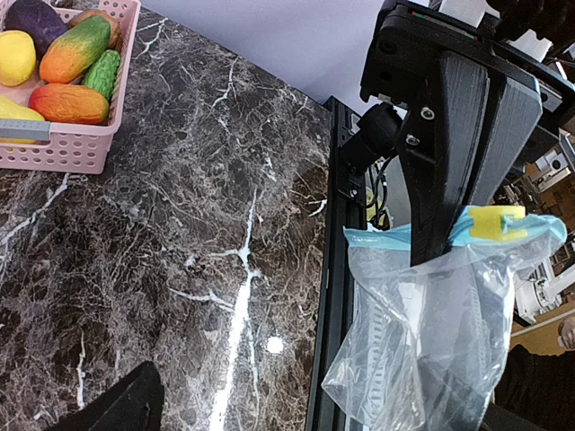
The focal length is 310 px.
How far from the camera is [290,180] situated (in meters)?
0.459

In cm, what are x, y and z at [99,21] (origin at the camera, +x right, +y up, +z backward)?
(-22.9, 24.6, -28.9)

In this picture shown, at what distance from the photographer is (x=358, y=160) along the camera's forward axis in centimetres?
53.4

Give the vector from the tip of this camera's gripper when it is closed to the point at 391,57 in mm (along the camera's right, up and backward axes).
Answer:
(43, 119, -16)

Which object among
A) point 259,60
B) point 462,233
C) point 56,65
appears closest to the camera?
point 462,233

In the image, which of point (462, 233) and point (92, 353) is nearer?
point (462, 233)

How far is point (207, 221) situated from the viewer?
0.346m

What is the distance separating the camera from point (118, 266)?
0.871 feet

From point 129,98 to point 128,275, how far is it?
0.808 feet

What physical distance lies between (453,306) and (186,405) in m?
0.258

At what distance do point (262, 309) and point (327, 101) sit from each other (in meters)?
0.542

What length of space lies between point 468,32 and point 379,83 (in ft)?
0.160

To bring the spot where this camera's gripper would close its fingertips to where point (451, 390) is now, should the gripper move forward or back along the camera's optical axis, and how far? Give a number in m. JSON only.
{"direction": "back", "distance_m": 0.026}

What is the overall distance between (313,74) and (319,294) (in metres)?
0.504

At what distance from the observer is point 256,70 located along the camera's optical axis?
0.569 meters

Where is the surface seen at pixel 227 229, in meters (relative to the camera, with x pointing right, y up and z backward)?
(-0.061, -0.015, -0.356)

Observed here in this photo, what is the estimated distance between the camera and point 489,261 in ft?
0.211

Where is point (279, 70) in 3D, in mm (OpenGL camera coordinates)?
(0, 331, -646)

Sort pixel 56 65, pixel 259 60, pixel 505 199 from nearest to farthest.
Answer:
1. pixel 56 65
2. pixel 259 60
3. pixel 505 199

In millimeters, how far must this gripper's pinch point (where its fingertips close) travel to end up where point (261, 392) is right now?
226

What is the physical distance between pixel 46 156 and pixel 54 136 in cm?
3.3

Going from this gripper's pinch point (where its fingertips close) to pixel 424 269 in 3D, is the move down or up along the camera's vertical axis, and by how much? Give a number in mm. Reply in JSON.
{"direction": "up", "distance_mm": 37}

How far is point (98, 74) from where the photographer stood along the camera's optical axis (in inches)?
11.83

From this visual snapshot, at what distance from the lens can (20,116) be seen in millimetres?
210

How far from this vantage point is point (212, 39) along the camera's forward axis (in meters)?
0.581

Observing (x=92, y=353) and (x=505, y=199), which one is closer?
(x=92, y=353)

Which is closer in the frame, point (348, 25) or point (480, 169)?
point (480, 169)
